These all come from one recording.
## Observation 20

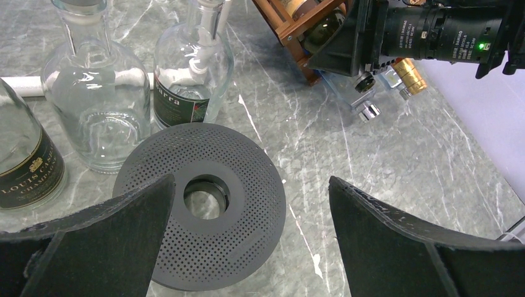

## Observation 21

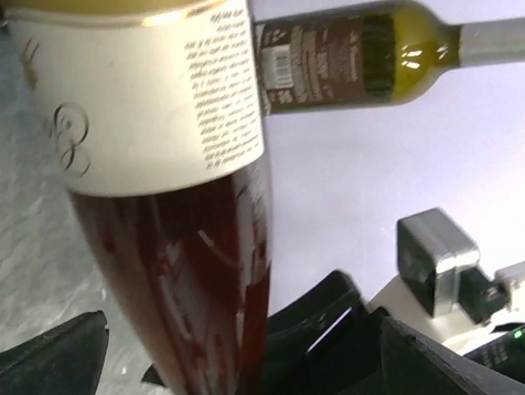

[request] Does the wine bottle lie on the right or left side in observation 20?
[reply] left
